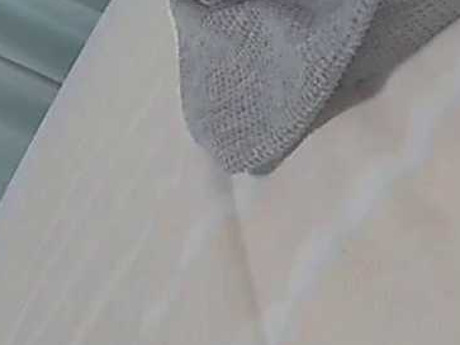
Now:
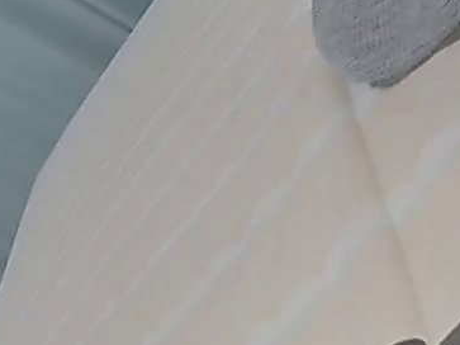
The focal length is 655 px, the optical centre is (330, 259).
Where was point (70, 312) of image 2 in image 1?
out of view
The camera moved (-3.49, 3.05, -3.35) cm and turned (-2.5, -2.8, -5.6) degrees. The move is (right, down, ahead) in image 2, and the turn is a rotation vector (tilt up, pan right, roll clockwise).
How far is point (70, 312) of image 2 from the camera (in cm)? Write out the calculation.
Same point in image 1: out of view, so can't triangulate
Depth ≈ 58.9 cm
